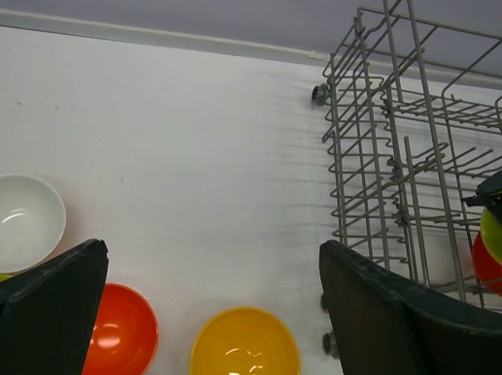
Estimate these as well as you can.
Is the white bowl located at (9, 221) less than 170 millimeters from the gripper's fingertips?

no

